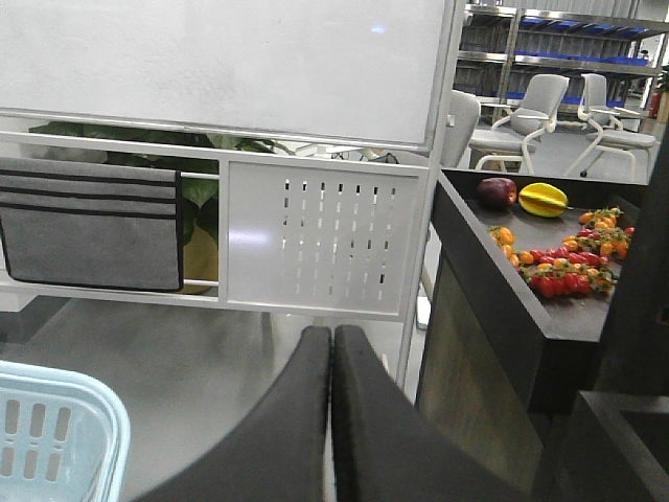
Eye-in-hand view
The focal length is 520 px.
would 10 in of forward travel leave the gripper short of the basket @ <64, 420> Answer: no
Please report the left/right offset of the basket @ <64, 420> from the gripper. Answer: 0.187 m to the left
